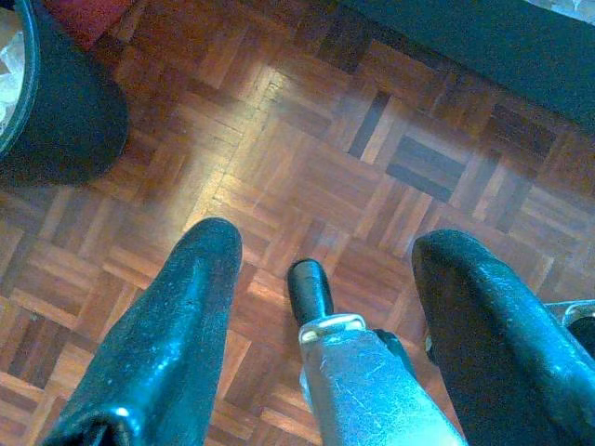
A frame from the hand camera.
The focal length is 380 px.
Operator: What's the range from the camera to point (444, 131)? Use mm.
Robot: 657 mm.
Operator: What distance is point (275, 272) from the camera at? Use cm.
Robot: 65.3 cm.
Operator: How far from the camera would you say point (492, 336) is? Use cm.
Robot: 6.4 cm.
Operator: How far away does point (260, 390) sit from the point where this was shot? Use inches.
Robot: 26.0 in.
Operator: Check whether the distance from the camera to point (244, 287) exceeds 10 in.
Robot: Yes.
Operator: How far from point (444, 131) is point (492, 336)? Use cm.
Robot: 65.9 cm.
